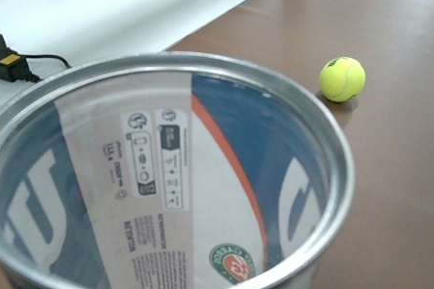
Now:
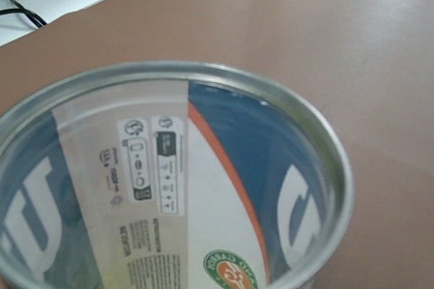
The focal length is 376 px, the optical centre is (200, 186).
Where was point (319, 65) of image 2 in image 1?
[348, 119]
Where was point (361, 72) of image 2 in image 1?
[388, 124]
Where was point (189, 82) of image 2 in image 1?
moved
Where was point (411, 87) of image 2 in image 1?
out of view
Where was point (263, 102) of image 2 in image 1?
moved
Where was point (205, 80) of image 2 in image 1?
moved
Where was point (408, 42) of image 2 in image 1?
[432, 90]
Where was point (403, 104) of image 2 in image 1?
[430, 157]
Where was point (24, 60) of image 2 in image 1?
hidden
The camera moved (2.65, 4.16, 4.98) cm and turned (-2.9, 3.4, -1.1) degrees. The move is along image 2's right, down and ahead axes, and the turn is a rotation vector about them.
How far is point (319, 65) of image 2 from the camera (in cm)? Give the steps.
In image 1: (348, 119)
Lens distortion: small
Corrected for the turn = (348, 119) rotated by (2.9, -3.4, 1.1) degrees = (326, 103)
Shift in y = 103 - 65 = 38 px
Pixels from centre = 103 - 186 = -83 px
Depth = (focal length * move down - pixels from centre * move ahead) / shift = (376 * 4.16 - (-83) * 4.98) / 38 = (1564.16 - (-413.34)) / 38 = 1977.5 / 38 = 52.0 cm
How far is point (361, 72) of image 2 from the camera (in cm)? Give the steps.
In image 1: (388, 124)
Lens distortion: small
Corrected for the turn = (388, 124) rotated by (2.9, -3.4, 1.1) degrees = (364, 110)
Shift in y = 110 - 72 = 38 px
Pixels from centre = 110 - 186 = -76 px
Depth = (focal length * move down - pixels from centre * move ahead) / shift = (376 * 4.16 - (-76) * 4.98) / 38 = (1564.16 - (-378.48)) / 38 = 1942.64 / 38 = 51.1 cm
